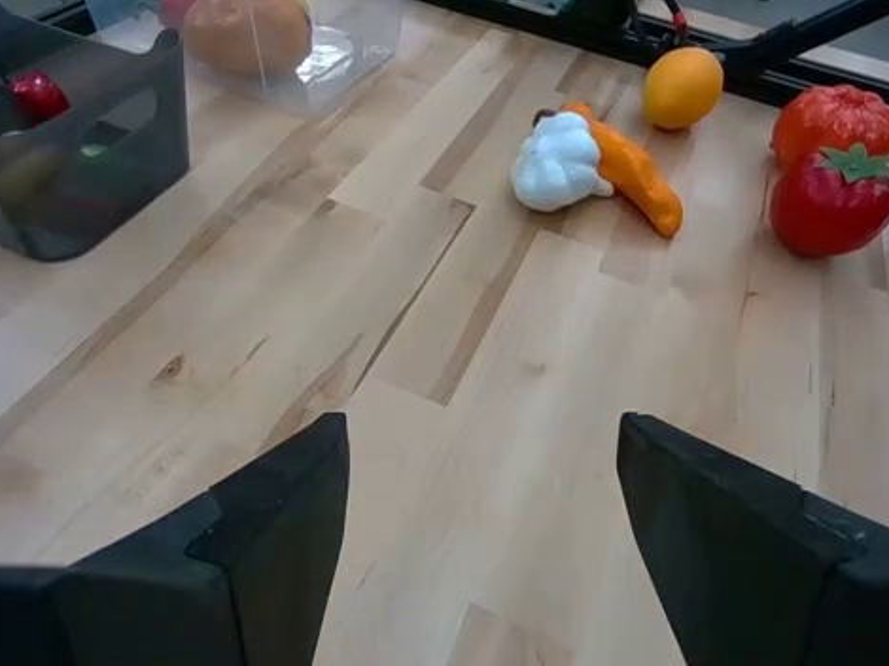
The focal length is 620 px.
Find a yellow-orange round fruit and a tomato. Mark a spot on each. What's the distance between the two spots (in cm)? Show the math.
Yellow-orange round fruit: pixel (683, 82), depth: about 46.2 cm
Tomato: pixel (835, 199), depth: about 36.6 cm
Difference in the image plane: about 12.1 cm
Depth difference = 46.2 - 36.6 = 9.6 cm
Distance = sqrt(difference in the image plane^2 + depth difference^2) = sqrt(12.1^2 + 9.6^2) = 15.4 cm
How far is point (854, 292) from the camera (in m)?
0.387
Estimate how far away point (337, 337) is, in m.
0.319
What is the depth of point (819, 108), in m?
0.440
